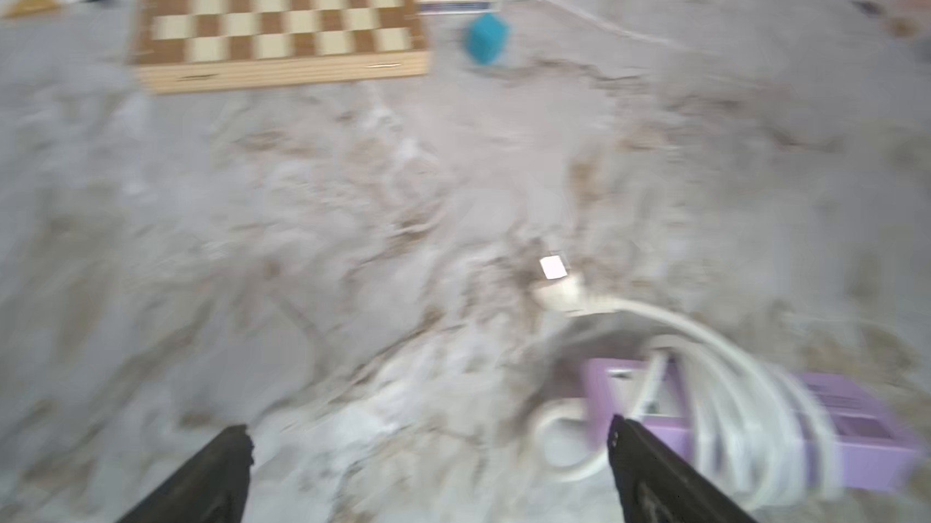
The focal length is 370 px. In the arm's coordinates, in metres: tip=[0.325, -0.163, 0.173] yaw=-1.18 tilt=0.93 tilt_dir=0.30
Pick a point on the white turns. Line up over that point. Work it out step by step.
White turns: at (732, 403)
Spot straight below the gripper: (402, 431)
Gap right in the picture: about 0.174 m
Gap up in the picture: about 0.011 m
Picture right, in the arm's axes = (cos(yaw), sin(yaw)) = (cos(-1.18), sin(-1.18)) = (0.381, -0.925)
Picture up, in the arm's axes = (-sin(yaw), cos(yaw)) = (0.925, 0.381)
Move = gap right * picture right + gap up * picture up = 0.174 * (0.381, -0.925) + 0.011 * (0.925, 0.381) = (0.076, -0.157) m
Target = tip + move = (0.325, -0.163) + (0.076, -0.157) = (0.401, -0.320) m
Distance to move = sqrt(0.076^2 + (-0.157)^2) = 0.174 m
Lined up to begin with (within 0.02 m)? 0.174 >= 0.02, so no
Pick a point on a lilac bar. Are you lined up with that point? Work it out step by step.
Lilac bar: at (861, 440)
Spot straight below the gripper: (402, 431)
Gap right in the picture: about 0.234 m
Gap up in the picture: about -0.005 m
Picture right, in the arm's axes = (cos(yaw), sin(yaw)) = (cos(-1.18), sin(-1.18)) = (0.381, -0.925)
Picture up, in the arm's axes = (-sin(yaw), cos(yaw)) = (0.925, 0.381)
Move = gap right * picture right + gap up * picture up = 0.234 * (0.381, -0.925) + (-0.005) * (0.925, 0.381) = (0.085, -0.218) m
Target = tip + move = (0.325, -0.163) + (0.085, -0.218) = (0.410, -0.381) m
Distance to move = sqrt(0.085^2 + (-0.218)^2) = 0.234 m
Lined up (within 0.02 m)? 0.234 >= 0.02, so no
